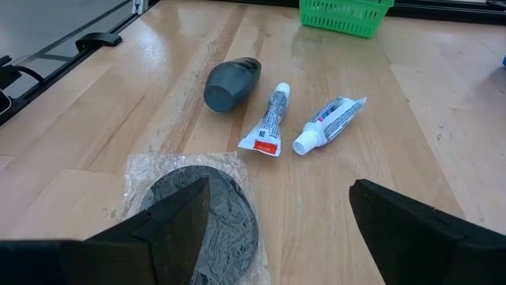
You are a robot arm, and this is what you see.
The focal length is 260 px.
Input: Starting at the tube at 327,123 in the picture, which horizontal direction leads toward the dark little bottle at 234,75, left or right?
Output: Left
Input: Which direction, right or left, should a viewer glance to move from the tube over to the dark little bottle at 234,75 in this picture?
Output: Left
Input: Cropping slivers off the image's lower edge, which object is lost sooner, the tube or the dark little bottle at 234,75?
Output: The tube
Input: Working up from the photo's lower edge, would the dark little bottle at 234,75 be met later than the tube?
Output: Yes
